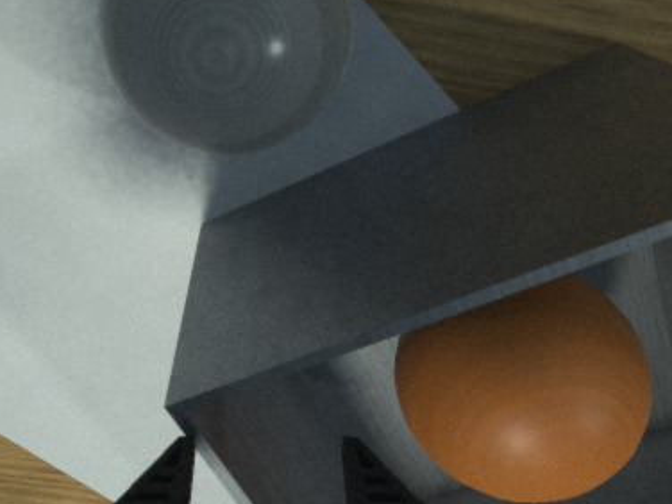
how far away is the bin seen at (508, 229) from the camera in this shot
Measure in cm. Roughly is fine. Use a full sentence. In camera coordinates, the bin seen at (508, 229) has a depth of 12 cm.
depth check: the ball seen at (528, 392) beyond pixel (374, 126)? Nope.
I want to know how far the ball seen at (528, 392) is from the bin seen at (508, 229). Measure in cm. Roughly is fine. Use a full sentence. The vector from the ball seen at (528, 392) to the bin seen at (508, 229) has a length of 5 cm.
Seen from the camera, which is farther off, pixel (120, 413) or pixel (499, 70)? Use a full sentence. When pixel (120, 413) and pixel (499, 70) are compared by camera distance, the farther is pixel (120, 413).
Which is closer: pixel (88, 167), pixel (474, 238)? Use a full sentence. Weighing pixel (88, 167) against pixel (474, 238) for camera distance, the nearer is pixel (474, 238).
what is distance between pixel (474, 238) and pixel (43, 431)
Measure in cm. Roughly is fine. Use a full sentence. The actual distance between pixel (474, 238) and pixel (43, 431) is close to 19 cm.
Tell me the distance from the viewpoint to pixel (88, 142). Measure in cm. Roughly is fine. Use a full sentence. Pixel (88, 142) sits 17 cm from the camera.
